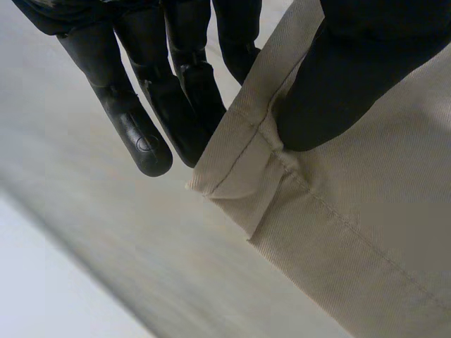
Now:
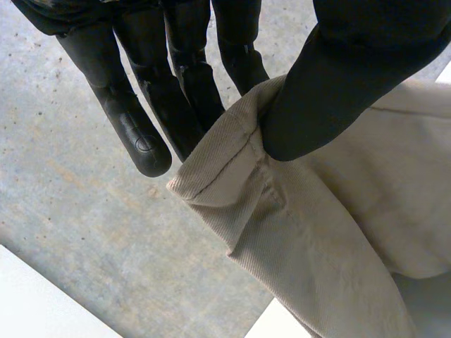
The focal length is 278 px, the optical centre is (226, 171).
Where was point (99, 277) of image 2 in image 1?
[179, 309]
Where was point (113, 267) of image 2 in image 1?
[194, 298]
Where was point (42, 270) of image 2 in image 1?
[118, 298]
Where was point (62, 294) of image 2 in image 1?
[139, 328]
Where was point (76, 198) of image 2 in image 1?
[151, 216]
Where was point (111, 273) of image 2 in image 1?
[193, 305]
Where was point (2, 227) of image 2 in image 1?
[78, 248]
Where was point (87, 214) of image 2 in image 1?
[163, 234]
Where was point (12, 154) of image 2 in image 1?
[86, 169]
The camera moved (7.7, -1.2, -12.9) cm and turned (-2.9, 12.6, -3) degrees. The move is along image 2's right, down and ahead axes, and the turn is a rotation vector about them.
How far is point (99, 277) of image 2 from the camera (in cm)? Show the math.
Same point in image 1: (179, 309)
Lens distortion: small
Corrected for the turn = (179, 309) rotated by (2.9, -12.6, 3) degrees = (107, 296)
Parallax in y = 296 − 277 = 19 px
Pixels from centre = 296 − 171 = 125 px
Depth = (focal length × move down − pixels from centre × move ahead) / parallax = (278 × (-1.2) − 125 × (-12.9)) / 19 = (-333.6 − (-1612.5)) / 19 = 1278.9 / 19 = 67.3 cm
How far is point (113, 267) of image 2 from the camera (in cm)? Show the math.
Same point in image 1: (194, 298)
Lens distortion: small
Corrected for the turn = (194, 298) rotated by (2.9, -12.6, 3) degrees = (124, 284)
Parallax in y = 284 − 267 = 17 px
Pixels from centre = 284 − 171 = 113 px
Depth = (focal length × move down − pixels from centre × move ahead) / parallax = (278 × (-1.2) − 113 × (-12.9)) / 17 = (-333.6 − (-1457.7)) / 17 = 1124.1 / 17 = 66.1 cm
